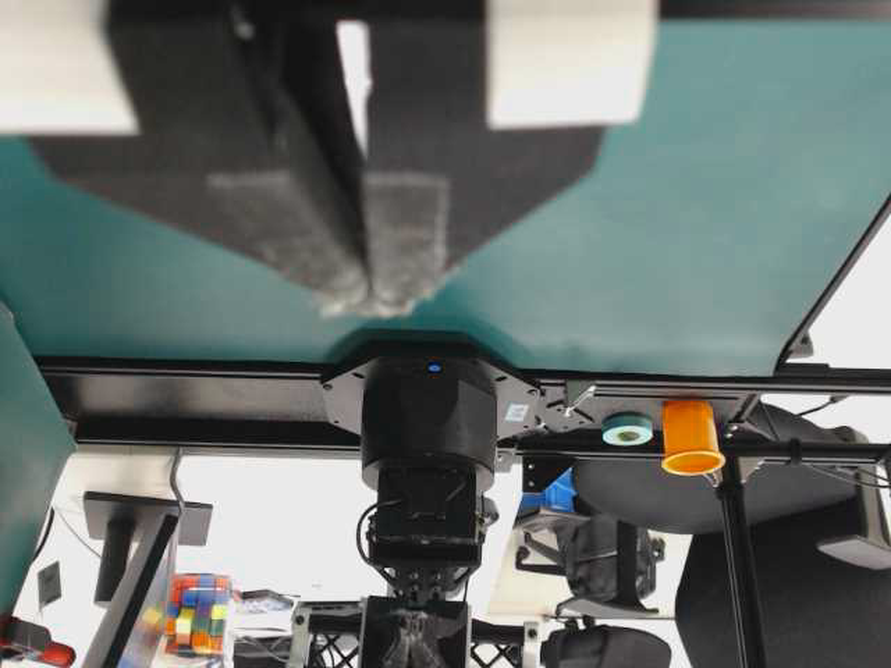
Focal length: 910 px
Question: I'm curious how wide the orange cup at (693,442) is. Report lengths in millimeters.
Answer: About 50 mm.

